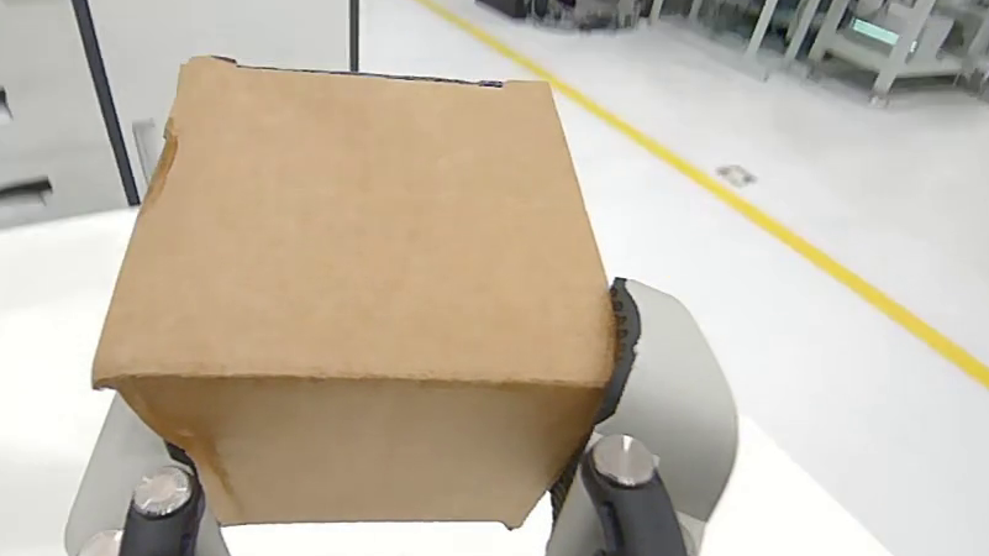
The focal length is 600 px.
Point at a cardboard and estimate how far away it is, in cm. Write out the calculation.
Position in the image: (362, 311)
Endpoints: (116, 283), (611, 320)
Size in pixels = sqrt((611 - 116)^2 + (320 - 283)^2) = 496 px
True size: about 8.0 cm
Distance = focal length * true size / size in pixels = 600 * 8.0 / 496 = 9.7 cm
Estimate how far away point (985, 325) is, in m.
1.649
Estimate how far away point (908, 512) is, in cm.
115.5
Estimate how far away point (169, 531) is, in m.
0.081
